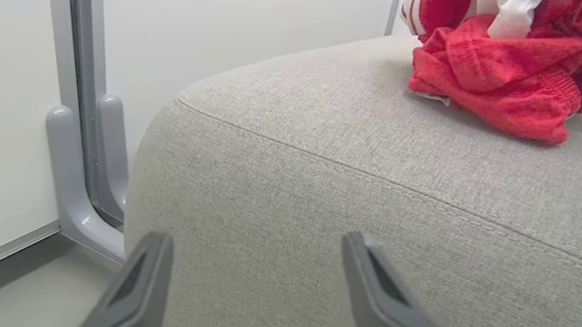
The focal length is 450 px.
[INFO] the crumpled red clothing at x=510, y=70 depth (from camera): 0.30 metres.
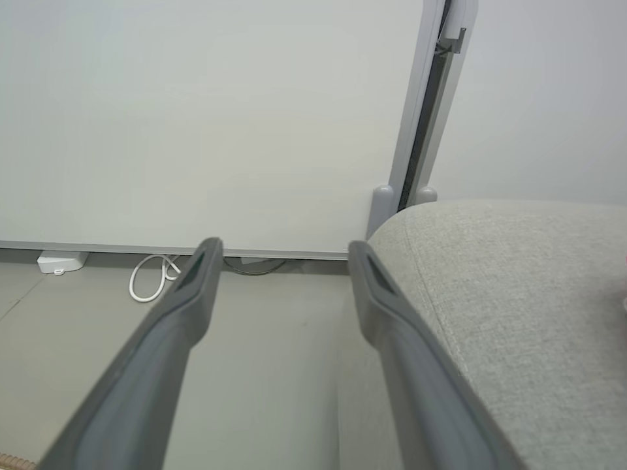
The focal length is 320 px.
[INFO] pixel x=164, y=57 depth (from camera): 0.48 metres.
